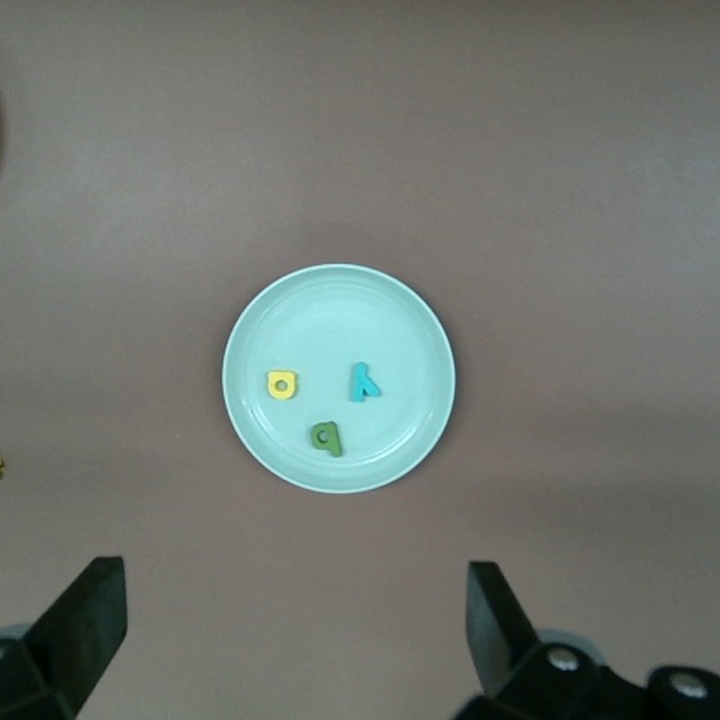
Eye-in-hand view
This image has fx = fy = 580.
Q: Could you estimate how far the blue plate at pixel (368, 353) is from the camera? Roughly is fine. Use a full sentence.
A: Looking through the camera, the blue plate at pixel (368, 353) is about 51 cm away.
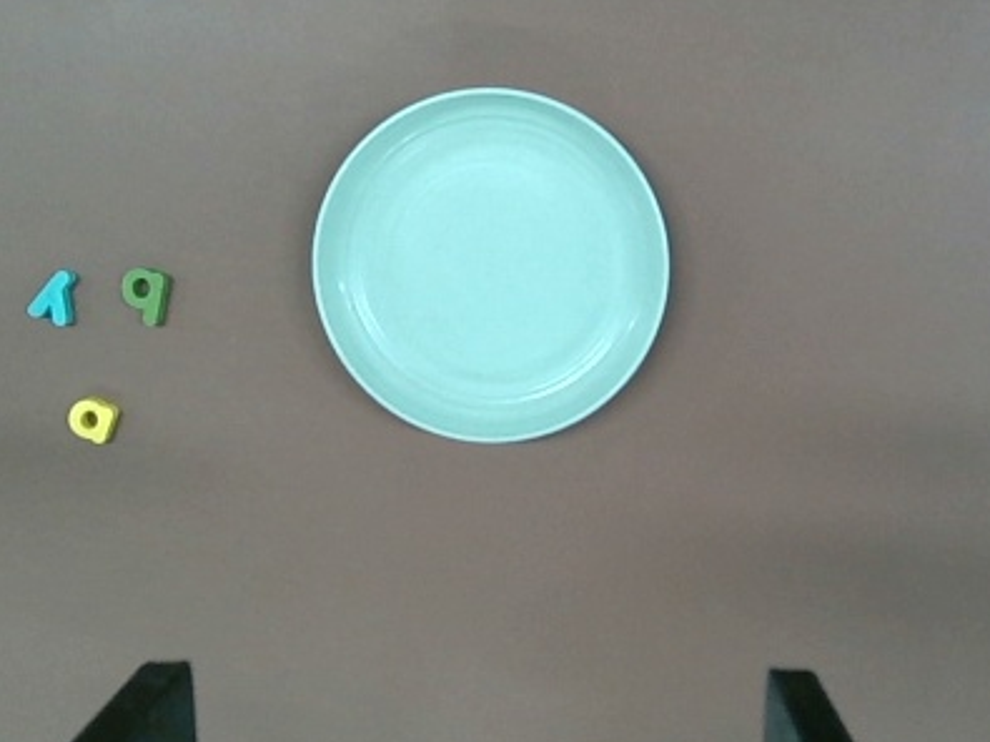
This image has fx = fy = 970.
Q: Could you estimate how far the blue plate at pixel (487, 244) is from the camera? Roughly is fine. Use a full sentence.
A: Looking through the camera, the blue plate at pixel (487, 244) is about 56 cm away.
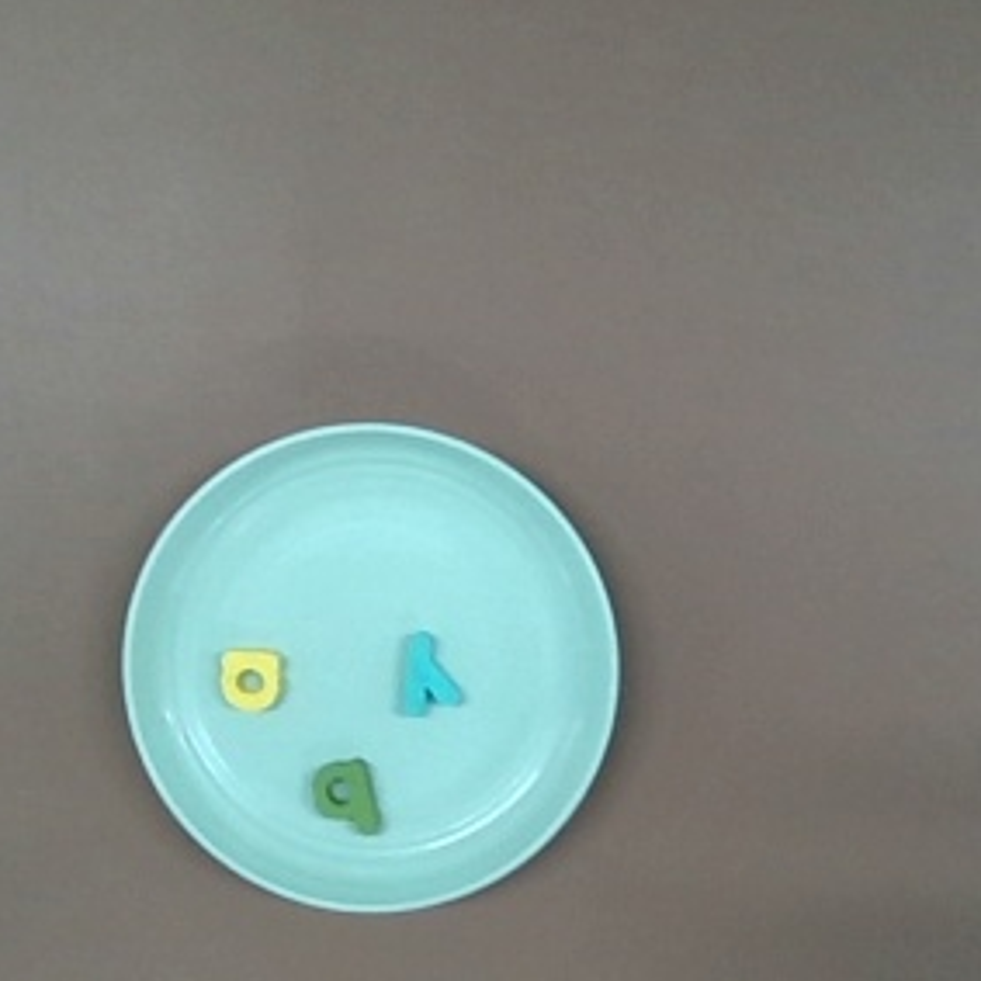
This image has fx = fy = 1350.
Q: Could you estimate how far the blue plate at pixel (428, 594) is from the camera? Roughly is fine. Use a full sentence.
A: Looking through the camera, the blue plate at pixel (428, 594) is about 55 cm away.
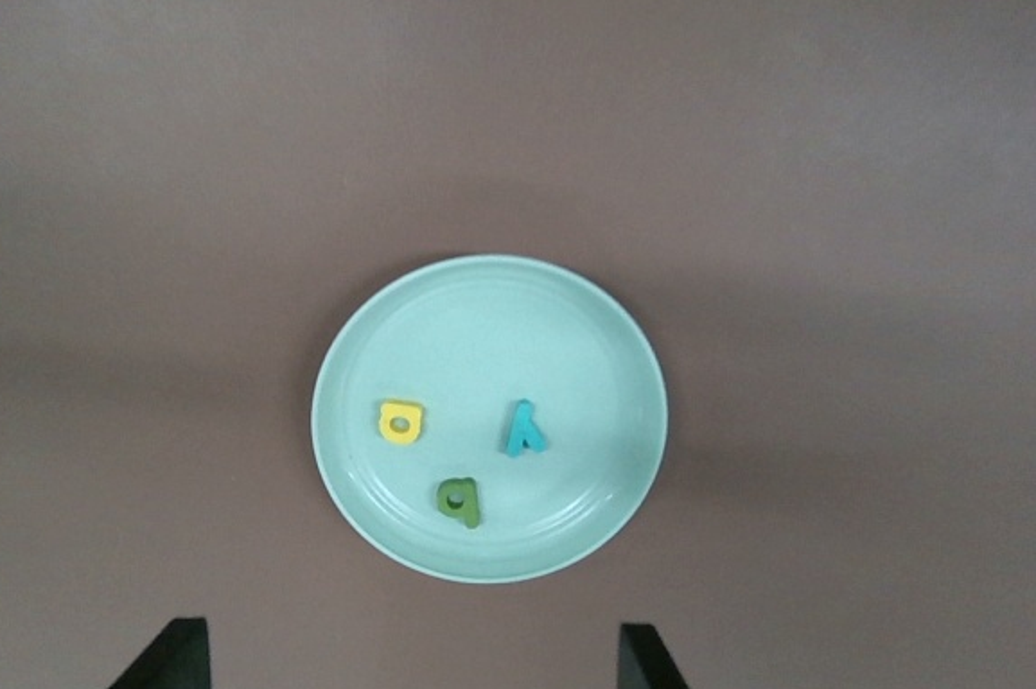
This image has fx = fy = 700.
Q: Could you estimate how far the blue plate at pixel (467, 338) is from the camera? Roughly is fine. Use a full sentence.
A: Looking through the camera, the blue plate at pixel (467, 338) is about 39 cm away.
